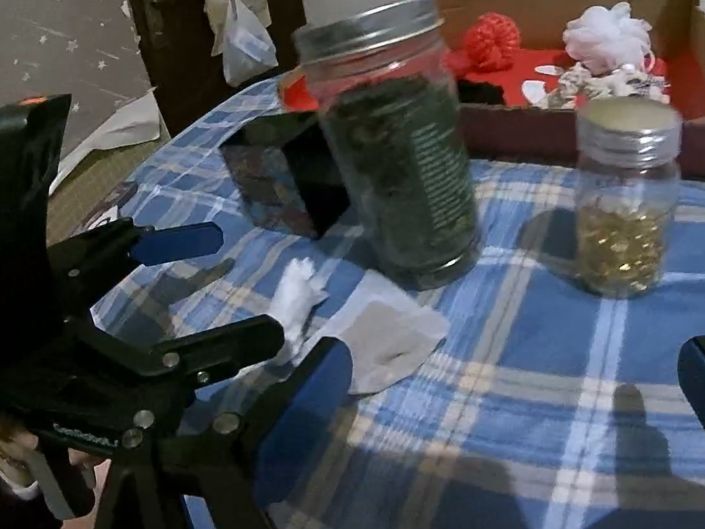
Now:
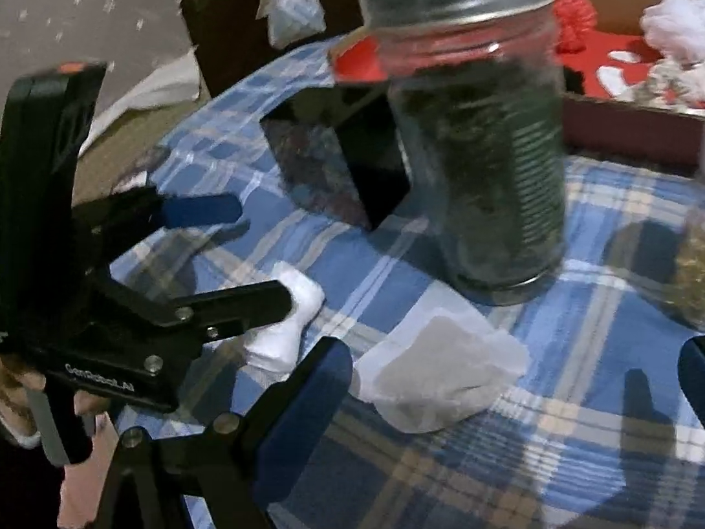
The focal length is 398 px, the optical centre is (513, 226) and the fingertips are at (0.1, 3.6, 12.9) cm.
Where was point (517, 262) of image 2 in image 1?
[433, 246]
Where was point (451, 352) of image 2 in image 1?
[383, 328]
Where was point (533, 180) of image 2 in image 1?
[435, 172]
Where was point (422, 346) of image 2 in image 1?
[359, 325]
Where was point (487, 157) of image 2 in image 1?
[394, 154]
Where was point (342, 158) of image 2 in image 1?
[289, 174]
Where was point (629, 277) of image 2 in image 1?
[540, 257]
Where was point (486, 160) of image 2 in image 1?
[393, 157]
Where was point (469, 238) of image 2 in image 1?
[392, 231]
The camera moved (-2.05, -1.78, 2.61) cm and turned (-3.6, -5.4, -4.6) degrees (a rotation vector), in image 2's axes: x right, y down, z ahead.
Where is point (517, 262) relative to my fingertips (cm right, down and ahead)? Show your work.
Match in image 1: (433, 246)
Lens distortion: small
With the camera's turn undone = (433, 246) rotated by (3.6, 5.4, 4.6) degrees = (471, 216)
Shift in x = 471 - 517 = -46 px
Pixels from centre = 471 - 513 = -42 px
Depth = (focal length · move right - pixels from centre · move ahead) / shift = (398 · (-2.05) - (-42) · 2.61) / (-46) = (-815.9 - (-109.62)) / (-46) = -706.28 / (-46) = 15.4 cm
Right of the camera = (x - centre x) · depth / focal length = (517 - 513) · 15.4 / 398 = 0.2 cm
Down from the camera = (y - centre y) · depth / focal length = (262 - 226) · 15.4 / 398 = 1.4 cm
Offset = (right, down, depth) - fingertips = (0.2, 1.4, 15.4) - (0.1, 3.6, 12.9) = (0.1, -2.2, 2.5) cm
Would the fingertips close on that exact spot? no
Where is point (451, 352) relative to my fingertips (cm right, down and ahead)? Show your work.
Match in image 1: (383, 328)
Lens distortion: small
With the camera's turn undone = (383, 328) rotated by (3.6, 5.4, 4.6) degrees = (418, 291)
Shift in y = 291 - 352 = -61 px
Pixels from centre = 291 - 226 = 65 px
Depth = (focal length · move down - pixels from centre · move ahead) / shift = (398 · (-1.78) - 65 · 2.61) / (-61) = (-708.44 - 169.65) / (-61) = -878.09 / (-61) = 14.4 cm
Right of the camera ≈ -2.4 cm
Down from the camera ≈ 4.8 cm
Offset = (right, down, depth) - fingertips = (-2.4, 4.8, 14.4) - (0.1, 3.6, 12.9) = (-2.5, 1.2, 1.5) cm
Would the fingertips close on that exact spot? maybe
